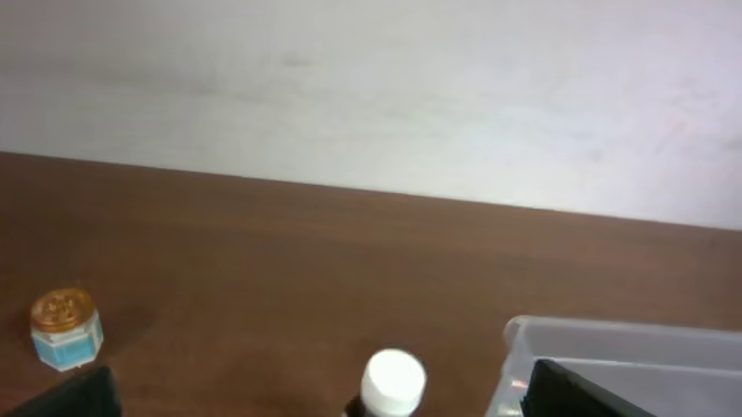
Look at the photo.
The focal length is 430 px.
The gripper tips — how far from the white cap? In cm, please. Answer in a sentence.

The white cap is 12.4 cm away.

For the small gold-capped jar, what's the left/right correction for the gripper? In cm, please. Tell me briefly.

Estimate: 18.2 cm to the left.

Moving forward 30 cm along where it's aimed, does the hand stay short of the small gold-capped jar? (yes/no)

No.

